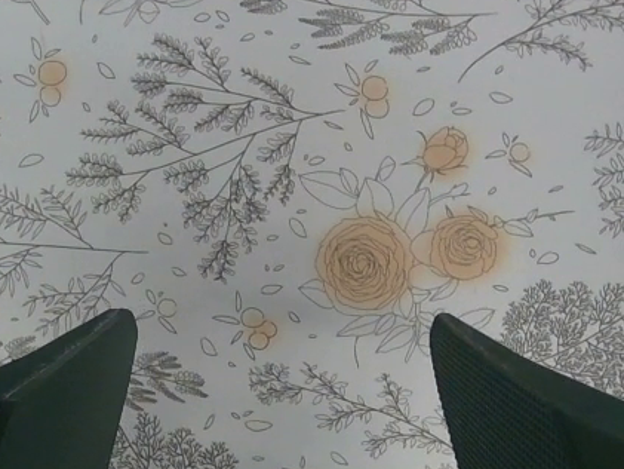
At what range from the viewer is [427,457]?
23.6 cm

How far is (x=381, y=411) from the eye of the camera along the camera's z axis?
237 mm

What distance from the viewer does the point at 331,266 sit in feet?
0.788

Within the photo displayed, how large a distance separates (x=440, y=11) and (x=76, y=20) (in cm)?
15.4

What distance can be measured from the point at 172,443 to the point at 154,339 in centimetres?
4.5

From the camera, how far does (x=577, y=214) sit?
236mm

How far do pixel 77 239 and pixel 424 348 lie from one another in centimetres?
15.3

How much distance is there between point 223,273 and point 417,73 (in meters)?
0.114

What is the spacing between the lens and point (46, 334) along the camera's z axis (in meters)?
0.245

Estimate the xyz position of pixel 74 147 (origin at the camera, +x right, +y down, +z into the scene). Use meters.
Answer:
(-0.102, -0.037, 0.247)

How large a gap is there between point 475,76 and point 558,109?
1.39 inches

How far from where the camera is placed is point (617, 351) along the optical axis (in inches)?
9.20

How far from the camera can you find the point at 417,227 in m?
0.239

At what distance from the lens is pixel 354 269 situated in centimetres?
24.0

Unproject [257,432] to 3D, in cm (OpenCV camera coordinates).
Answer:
(-2.3, 8.3, 23.9)

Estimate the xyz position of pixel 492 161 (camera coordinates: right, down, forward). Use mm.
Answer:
(73, -29, 238)

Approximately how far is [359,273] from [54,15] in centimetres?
17.2

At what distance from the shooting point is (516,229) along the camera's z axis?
0.237 metres
